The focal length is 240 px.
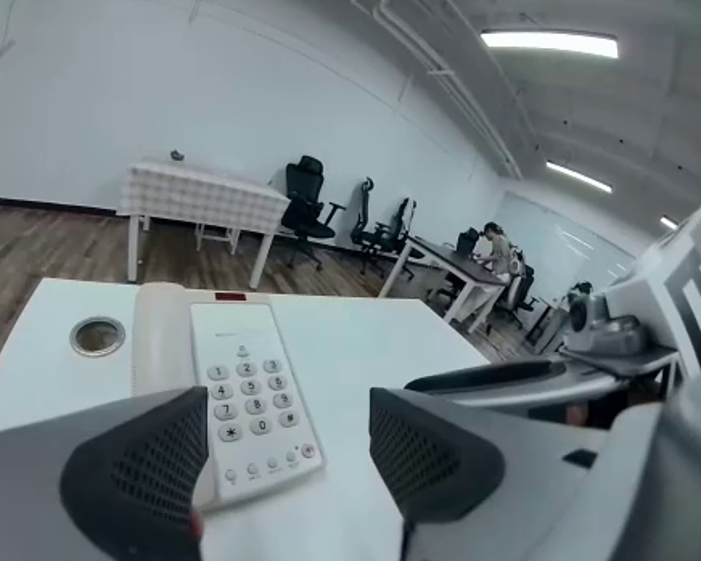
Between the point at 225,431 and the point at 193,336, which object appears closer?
the point at 225,431

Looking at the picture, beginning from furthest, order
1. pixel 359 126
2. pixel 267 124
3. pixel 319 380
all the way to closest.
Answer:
pixel 359 126 > pixel 267 124 > pixel 319 380

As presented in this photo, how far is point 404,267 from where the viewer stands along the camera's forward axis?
412.4cm

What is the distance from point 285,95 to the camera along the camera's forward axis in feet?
6.81

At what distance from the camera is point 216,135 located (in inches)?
74.35

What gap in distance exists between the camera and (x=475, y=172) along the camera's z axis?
14.937 feet

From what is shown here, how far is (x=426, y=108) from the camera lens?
3179 mm

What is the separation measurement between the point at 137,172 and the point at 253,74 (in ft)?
5.66

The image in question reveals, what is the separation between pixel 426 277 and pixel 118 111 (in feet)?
15.67

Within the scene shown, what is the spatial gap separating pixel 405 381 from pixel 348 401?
0.444 ft

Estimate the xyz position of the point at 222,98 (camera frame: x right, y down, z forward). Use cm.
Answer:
(-111.7, -175.1, 174.8)

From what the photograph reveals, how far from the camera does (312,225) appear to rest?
248.8 cm

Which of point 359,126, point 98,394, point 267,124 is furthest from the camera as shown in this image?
point 359,126

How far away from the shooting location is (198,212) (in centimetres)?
120.3

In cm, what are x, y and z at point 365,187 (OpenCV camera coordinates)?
(22.6, -120.4, 308.1)

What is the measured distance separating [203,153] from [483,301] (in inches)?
138.86

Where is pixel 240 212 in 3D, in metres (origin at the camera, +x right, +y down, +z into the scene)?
(-0.669, -0.426, 1.363)

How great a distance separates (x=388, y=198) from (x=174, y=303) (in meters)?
3.66

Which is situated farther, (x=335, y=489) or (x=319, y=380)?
(x=319, y=380)

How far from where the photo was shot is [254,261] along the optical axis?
2.14 m

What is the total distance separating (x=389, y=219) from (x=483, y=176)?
270.4 centimetres

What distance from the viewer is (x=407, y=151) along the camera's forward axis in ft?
10.97

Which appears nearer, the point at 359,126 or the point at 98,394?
the point at 98,394
